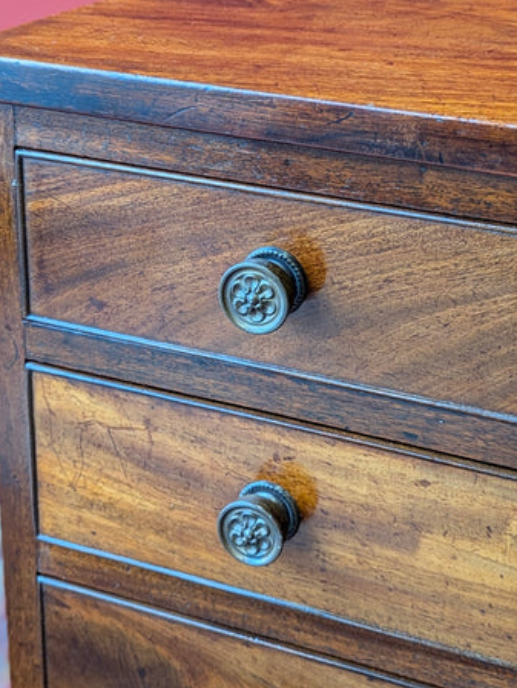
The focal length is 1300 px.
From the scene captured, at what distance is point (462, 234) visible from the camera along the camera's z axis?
0.68m

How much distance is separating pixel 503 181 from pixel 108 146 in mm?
230

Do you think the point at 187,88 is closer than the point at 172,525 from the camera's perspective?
Yes

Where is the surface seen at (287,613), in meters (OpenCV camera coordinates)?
(0.02, 0.17, 0.83)

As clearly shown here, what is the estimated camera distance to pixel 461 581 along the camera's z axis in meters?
0.76

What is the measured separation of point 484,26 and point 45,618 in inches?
19.5

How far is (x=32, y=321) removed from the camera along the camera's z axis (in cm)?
82

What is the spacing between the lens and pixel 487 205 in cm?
66

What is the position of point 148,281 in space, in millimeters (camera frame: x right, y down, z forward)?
(-65, -37, 770)

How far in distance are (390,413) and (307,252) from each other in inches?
4.1

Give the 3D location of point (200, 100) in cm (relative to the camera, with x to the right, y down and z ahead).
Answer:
(-3, -13, 70)

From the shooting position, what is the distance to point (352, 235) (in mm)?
703

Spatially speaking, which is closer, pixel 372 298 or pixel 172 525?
pixel 372 298

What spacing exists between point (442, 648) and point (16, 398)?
0.31m

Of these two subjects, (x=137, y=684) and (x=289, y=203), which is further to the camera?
(x=137, y=684)

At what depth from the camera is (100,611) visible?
0.89 m

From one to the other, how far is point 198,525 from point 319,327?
0.17 meters

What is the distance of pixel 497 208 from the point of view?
663 mm

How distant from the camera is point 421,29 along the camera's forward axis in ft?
2.65

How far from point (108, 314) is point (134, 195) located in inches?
3.2

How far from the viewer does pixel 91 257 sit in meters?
0.78
